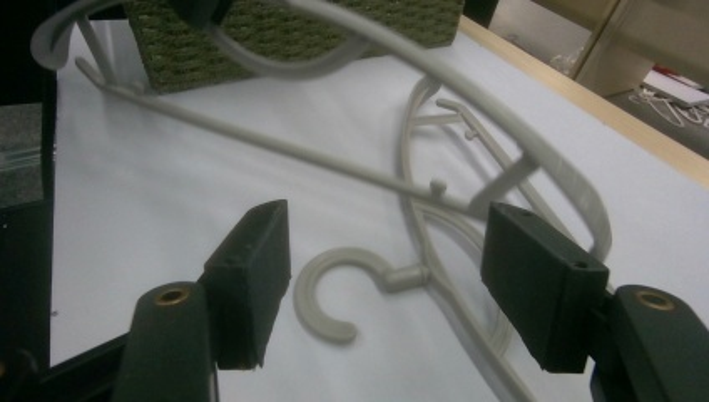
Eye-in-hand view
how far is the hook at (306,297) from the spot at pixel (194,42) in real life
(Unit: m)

About 0.263 meters.

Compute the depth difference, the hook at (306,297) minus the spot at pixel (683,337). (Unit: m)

Something like 0.164 meters.

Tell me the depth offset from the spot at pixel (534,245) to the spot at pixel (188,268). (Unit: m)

Around 0.151 meters, I think.

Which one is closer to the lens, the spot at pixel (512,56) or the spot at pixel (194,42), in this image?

the spot at pixel (194,42)

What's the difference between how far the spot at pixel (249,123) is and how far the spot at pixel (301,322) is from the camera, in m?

Just about 0.121 meters.

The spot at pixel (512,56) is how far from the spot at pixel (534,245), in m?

Somewhere around 0.507 meters.

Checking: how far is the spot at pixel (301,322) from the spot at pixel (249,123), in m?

It's about 0.197 meters.

